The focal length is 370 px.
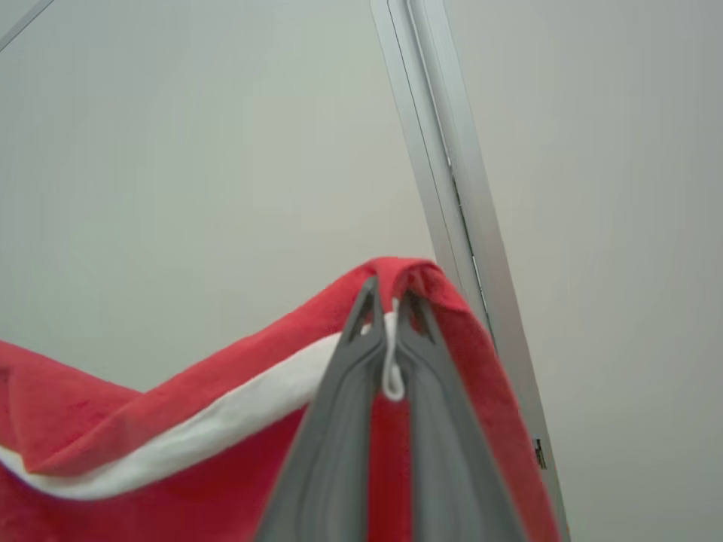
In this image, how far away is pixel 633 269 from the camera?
320mm

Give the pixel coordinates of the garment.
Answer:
[142,421]

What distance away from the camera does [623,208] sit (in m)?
0.315

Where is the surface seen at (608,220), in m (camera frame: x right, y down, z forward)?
(0.231, -0.047, 0.322)

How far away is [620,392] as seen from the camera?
34.1cm

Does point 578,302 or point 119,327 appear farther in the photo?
point 119,327

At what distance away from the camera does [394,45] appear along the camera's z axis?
375 mm

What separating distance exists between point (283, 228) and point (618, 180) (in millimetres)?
371

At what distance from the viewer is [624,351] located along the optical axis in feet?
1.095

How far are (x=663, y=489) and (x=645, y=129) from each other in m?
0.354

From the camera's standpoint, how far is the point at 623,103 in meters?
0.299

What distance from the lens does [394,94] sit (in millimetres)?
386

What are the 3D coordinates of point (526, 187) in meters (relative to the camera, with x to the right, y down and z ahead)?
(0.163, -0.083, 0.348)

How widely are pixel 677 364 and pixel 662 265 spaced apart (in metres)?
0.097

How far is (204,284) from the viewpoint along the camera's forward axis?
21.60 inches

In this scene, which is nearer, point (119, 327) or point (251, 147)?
point (251, 147)

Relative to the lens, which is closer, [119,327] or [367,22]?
[367,22]

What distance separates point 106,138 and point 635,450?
0.801m
